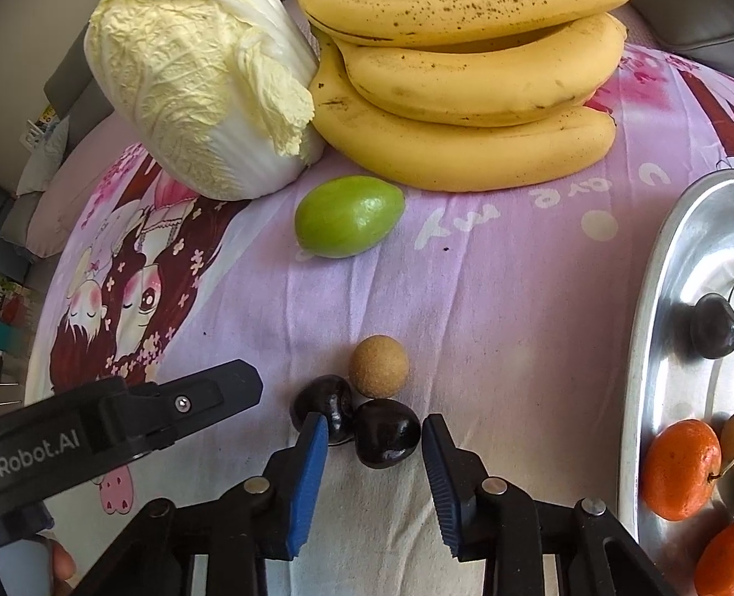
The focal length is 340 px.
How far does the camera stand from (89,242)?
12.66 inches

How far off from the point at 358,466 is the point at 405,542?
0.040 meters

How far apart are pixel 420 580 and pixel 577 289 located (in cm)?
13.9

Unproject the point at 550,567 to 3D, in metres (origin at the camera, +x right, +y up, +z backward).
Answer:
(0.072, -0.101, -0.084)

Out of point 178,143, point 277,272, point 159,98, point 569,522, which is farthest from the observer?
point 277,272

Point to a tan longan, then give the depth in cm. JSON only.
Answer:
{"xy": [379, 367], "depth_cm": 12.7}

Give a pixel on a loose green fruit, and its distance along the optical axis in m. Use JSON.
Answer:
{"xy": [349, 216], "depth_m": 0.149}

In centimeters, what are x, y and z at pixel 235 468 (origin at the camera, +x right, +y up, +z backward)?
(-7.0, -8.7, -14.9)

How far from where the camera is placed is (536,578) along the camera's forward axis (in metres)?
0.040

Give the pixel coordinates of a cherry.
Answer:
[716, 325]

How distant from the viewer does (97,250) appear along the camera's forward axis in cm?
29.4

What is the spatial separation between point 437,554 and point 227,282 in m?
0.185

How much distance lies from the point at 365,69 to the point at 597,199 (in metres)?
0.127

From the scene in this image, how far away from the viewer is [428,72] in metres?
0.122

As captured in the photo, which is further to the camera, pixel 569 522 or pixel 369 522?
pixel 369 522

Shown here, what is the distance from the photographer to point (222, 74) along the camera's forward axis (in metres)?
0.113

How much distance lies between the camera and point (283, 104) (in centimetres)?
11.4

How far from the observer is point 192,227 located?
23.6cm

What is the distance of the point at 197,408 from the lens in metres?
0.095

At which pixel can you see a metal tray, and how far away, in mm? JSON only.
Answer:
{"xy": [639, 386], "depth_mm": 77}

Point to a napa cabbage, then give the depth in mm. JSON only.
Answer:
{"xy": [201, 73], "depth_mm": 107}

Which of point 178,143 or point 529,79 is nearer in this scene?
point 529,79
